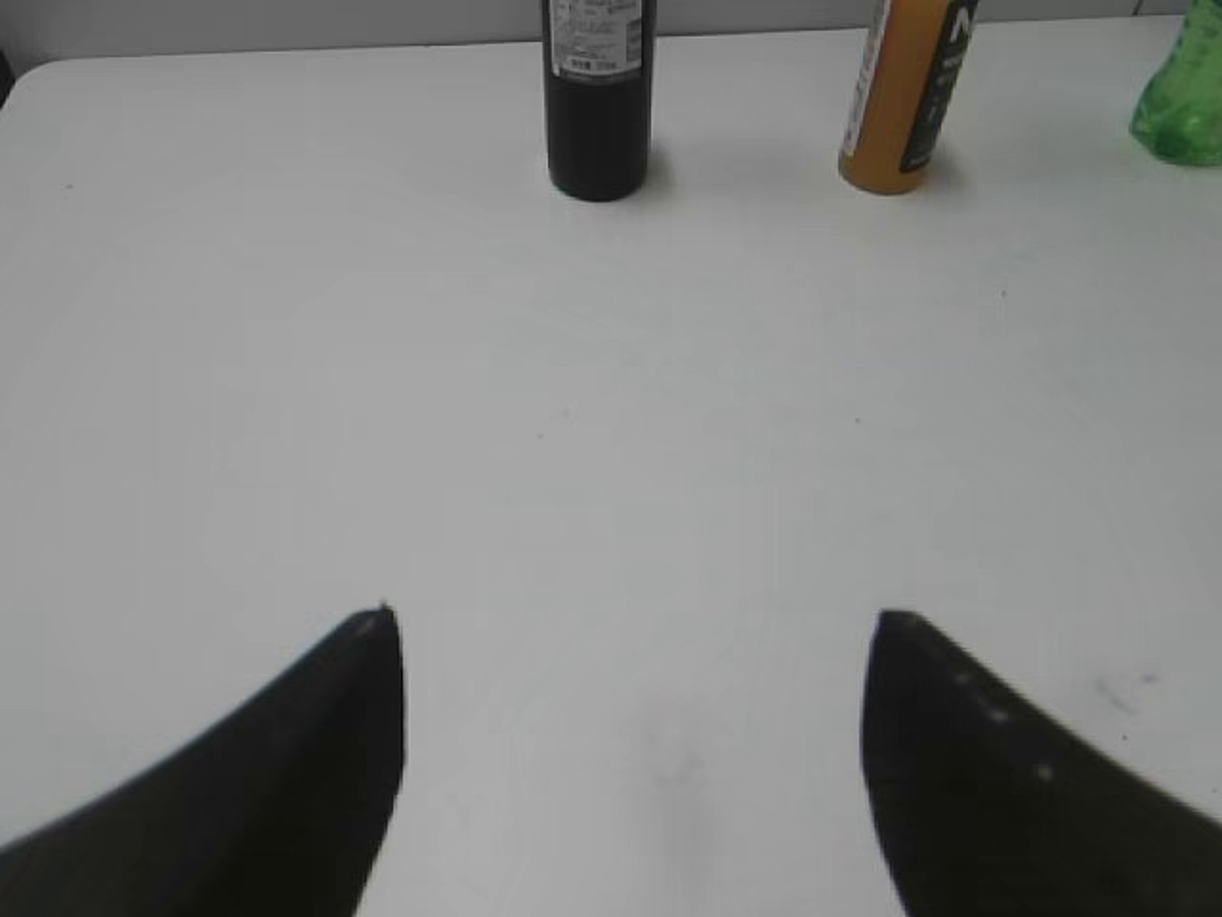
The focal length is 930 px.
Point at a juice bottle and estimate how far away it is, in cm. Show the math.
Location: (915, 98)
Edges: (859, 75), (948, 104)
Size in pixels = sqrt((948 - 859)^2 + (104 - 75)^2) = 94 px
Actual size: about 5.2 cm
Distance from the camera = focal length * actual size / size in pixels = 930 * 5.2 / 94 = 51.4 cm
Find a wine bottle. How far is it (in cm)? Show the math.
Location: (598, 98)
Edges: (545, 101), (652, 101)
Size in pixels = 652 - 545 = 107 px
Actual size: about 6.0 cm
Distance from the camera = focal length * actual size / size in pixels = 930 * 6.0 / 107 = 52.1 cm
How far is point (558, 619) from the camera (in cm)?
38.3
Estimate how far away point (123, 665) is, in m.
0.366
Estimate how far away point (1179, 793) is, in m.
0.345
